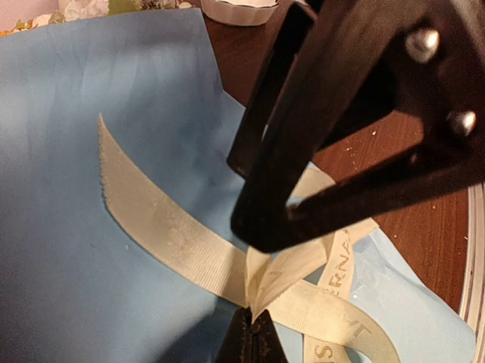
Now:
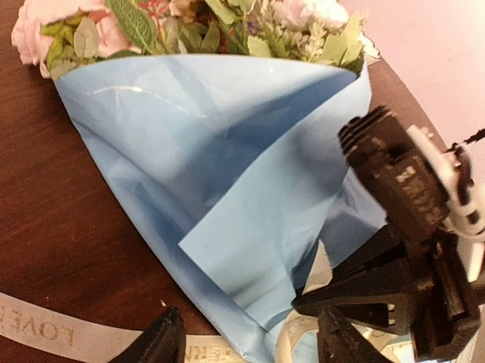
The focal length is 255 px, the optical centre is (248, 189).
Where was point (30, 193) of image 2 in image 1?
out of view
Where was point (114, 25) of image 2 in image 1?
out of view
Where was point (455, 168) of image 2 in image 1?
moved
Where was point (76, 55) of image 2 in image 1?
out of view
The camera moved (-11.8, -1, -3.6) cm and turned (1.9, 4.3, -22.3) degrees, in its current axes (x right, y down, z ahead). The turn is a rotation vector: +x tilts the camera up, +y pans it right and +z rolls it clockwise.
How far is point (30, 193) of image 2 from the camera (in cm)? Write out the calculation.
In image 1: out of view, so can't triangulate
Depth ≈ 12.1 cm
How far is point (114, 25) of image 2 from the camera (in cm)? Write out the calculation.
In image 1: out of view, so can't triangulate
Depth ≈ 12.5 cm
